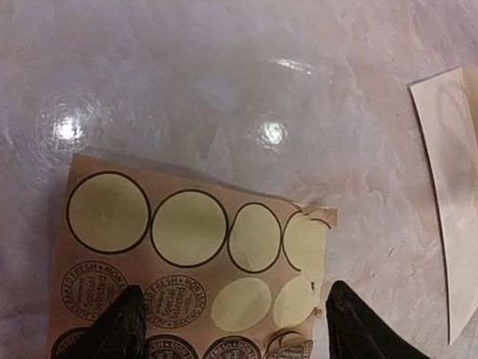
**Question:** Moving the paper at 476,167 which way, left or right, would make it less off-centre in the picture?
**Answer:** Left

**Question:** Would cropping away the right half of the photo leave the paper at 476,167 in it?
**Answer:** No

